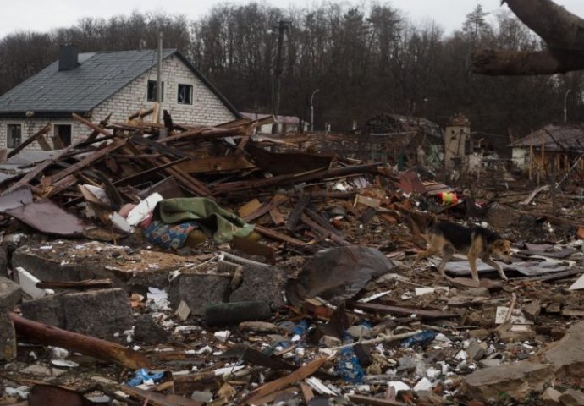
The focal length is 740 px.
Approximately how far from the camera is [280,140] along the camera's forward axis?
15.7 meters

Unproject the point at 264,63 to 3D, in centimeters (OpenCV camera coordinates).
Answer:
(-275, -1398, 7350)

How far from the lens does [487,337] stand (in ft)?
22.7

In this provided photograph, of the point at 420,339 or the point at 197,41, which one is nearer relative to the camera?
the point at 420,339

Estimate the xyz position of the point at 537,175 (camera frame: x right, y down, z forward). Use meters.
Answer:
(9.01, -1.01, 27.08)

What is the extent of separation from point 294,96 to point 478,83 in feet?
53.7

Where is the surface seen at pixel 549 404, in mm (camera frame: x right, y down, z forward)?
(1716, 1344, 4902)

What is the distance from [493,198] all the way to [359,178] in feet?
20.3

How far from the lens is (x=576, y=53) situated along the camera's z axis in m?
2.41

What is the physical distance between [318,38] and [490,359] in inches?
2904

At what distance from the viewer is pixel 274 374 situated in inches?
229

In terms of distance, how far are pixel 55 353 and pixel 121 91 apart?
29.2 m

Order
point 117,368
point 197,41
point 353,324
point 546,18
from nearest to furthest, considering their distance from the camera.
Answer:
point 546,18
point 117,368
point 353,324
point 197,41

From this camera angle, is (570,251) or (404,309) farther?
(570,251)

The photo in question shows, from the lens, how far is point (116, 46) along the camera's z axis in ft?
212

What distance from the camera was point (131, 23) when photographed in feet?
235

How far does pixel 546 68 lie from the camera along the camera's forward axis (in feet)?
8.29

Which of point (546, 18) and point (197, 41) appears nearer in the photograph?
point (546, 18)

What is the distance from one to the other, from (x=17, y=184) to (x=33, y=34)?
63130 mm

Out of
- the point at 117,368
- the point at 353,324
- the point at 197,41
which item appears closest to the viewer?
the point at 117,368

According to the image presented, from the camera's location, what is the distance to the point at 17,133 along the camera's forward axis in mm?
36594

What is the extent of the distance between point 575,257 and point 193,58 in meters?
64.6

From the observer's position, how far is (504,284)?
9.09 metres
